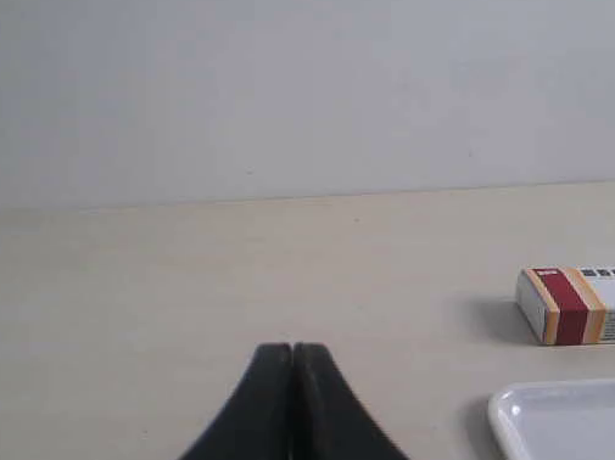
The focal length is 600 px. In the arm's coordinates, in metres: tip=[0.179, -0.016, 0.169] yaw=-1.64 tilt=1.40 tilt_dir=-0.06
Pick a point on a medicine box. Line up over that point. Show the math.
Medicine box: pixel (600, 304)
Where the gripper would land: below the picture
Error right in the picture ≈ 0.209 m
Error up in the picture ≈ 0.256 m
Picture right, in the arm's axes = (cos(yaw), sin(yaw)) = (cos(-1.64), sin(-1.64)) = (-0.069, -0.998)
Picture up, in the arm's axes = (-sin(yaw), cos(yaw)) = (0.998, -0.069)
Move = error right × picture right + error up × picture up = 0.209 × (-0.069, -0.998) + 0.256 × (0.998, -0.069) = (0.241, -0.226) m
Goal = tip + move = (0.179, -0.016) + (0.241, -0.226) = (0.420, -0.242) m
Distance to move = √(0.241² + (-0.226)²) = 0.330 m
Lined up already (within 0.02 m)? 0.330 ≥ 0.02, so no
